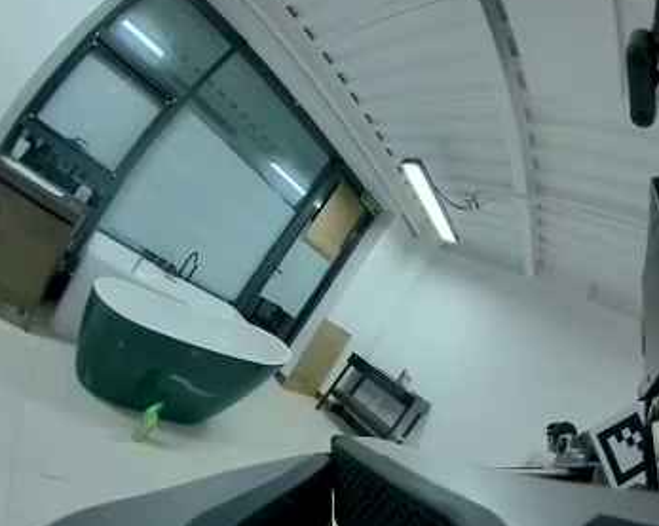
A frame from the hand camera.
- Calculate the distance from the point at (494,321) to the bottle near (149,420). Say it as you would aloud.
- three hundred twenty-six centimetres
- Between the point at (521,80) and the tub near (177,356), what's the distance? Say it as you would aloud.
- two hundred fifty centimetres
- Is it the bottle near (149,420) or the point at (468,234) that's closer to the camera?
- the bottle near (149,420)
